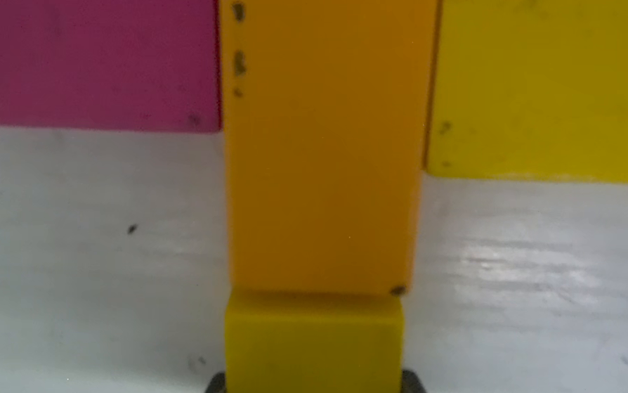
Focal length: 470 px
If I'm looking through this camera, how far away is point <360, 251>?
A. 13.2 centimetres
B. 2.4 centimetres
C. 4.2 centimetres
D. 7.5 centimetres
D
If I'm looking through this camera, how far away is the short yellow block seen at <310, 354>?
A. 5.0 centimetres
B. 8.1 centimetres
B
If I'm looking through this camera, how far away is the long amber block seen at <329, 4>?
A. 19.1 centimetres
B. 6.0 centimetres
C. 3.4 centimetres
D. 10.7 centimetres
B
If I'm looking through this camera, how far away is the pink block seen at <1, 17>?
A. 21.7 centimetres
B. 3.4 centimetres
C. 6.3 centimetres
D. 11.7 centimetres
C
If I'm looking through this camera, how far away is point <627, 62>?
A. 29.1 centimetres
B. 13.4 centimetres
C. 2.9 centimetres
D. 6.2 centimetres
D
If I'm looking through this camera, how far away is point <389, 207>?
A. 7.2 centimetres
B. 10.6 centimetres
A
